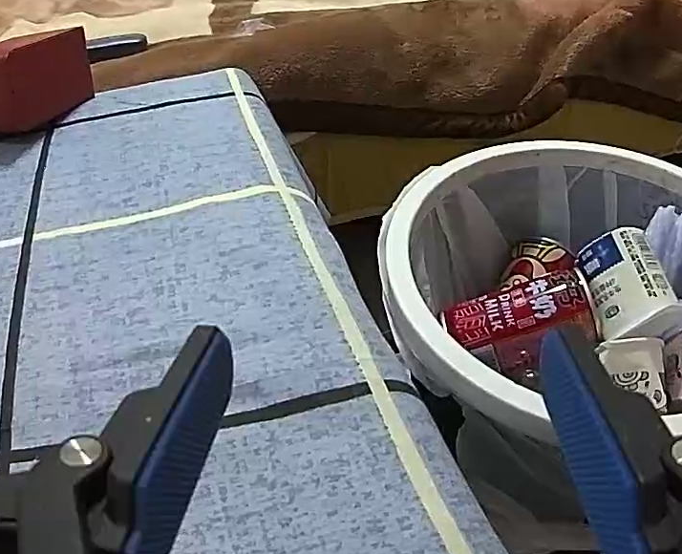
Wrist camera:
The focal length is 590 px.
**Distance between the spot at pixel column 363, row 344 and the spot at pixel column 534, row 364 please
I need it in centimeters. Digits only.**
11.0

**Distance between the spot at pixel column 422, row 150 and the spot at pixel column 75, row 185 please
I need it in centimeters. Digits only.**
47.9

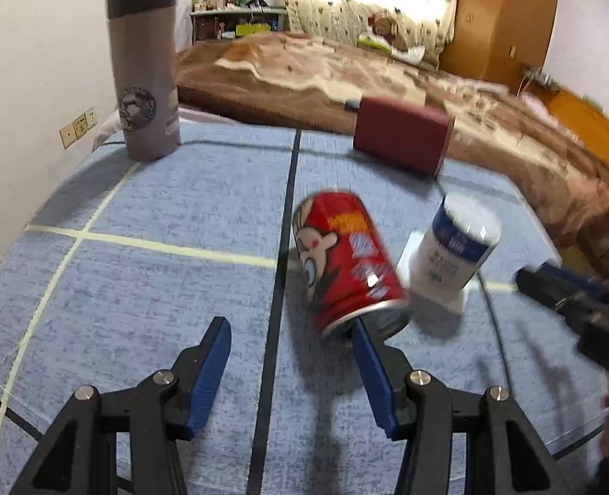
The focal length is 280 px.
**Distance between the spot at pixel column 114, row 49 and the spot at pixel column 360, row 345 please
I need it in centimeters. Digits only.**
29.4

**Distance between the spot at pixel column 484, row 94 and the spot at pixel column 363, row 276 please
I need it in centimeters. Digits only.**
186.1

